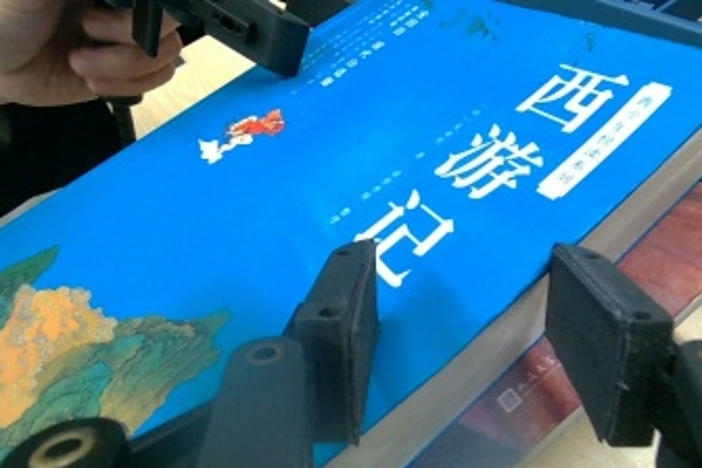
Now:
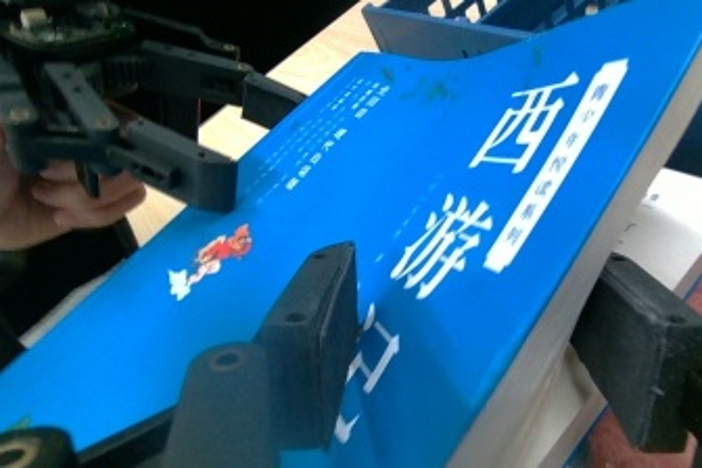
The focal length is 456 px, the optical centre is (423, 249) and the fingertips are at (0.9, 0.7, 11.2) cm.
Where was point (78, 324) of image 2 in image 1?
[107, 176]
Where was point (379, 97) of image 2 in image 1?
[418, 19]
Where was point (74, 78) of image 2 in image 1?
out of view
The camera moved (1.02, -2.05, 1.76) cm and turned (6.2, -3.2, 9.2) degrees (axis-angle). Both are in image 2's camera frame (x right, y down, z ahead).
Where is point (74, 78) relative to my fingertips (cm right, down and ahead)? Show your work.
Match in image 1: out of view, so can't triangulate
Depth by eye ≈ 17.0 cm
Right of the camera ≈ -13.2 cm
Down from the camera ≈ -6.5 cm
From the fingertips = (right, down, depth) - fingertips = (-13.2, -6.5, 17.0) - (0.9, 0.7, 11.2) = (-14.1, -7.2, 5.8) cm
Between the fingers? no
